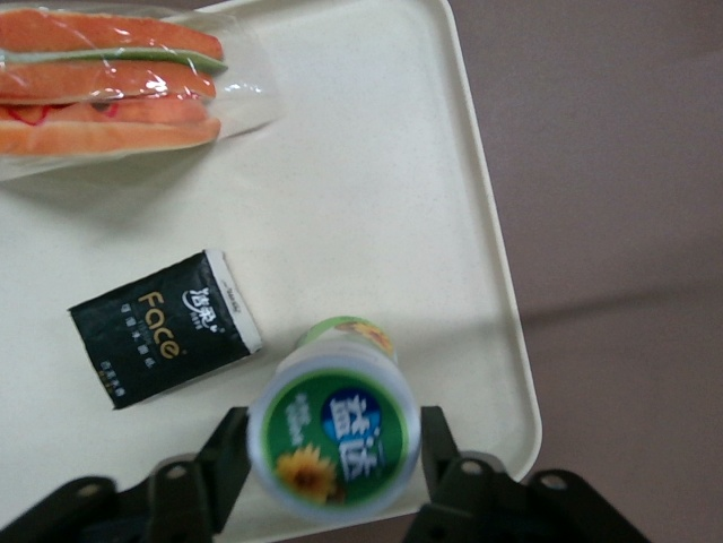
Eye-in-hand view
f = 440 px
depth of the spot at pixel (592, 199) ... 22 centimetres
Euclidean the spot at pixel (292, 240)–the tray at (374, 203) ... 5 centimetres
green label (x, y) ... (334, 436)
